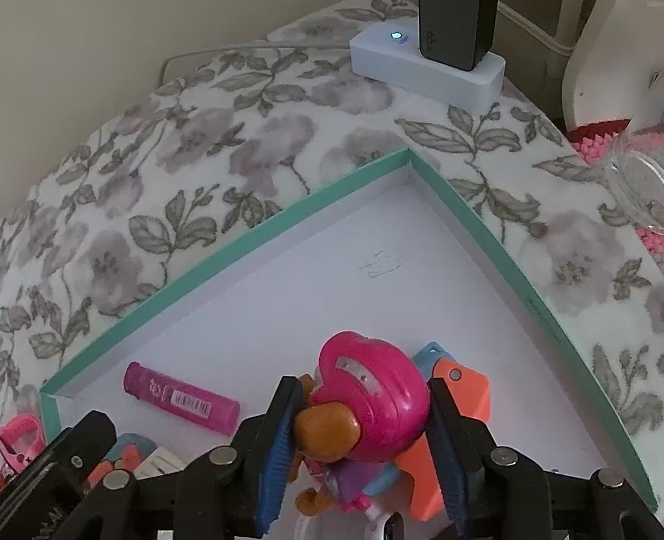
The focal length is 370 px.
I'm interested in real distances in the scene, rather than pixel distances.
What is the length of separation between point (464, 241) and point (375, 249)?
0.05 metres

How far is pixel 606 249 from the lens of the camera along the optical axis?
175 mm

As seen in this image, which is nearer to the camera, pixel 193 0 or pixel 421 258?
pixel 421 258

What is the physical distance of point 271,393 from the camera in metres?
0.18

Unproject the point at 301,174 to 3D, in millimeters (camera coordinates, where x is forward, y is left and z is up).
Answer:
(240, 21, 64)

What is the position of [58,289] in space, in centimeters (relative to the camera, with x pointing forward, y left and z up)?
(25.5, 23.9, -1.3)

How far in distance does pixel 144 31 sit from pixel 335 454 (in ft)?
1.44

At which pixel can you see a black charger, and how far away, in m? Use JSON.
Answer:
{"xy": [456, 18], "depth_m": 0.180}

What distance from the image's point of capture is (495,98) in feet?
0.75

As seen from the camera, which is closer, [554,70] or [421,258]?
[421,258]

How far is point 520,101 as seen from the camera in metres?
0.23

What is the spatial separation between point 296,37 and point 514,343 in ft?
1.11

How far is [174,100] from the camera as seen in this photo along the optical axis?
319 mm

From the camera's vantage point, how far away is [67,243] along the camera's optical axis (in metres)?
0.28

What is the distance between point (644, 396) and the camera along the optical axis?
13.7cm

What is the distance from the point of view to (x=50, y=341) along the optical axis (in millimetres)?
240

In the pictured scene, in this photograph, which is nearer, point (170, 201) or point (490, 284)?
point (490, 284)

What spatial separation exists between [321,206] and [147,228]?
0.475 feet
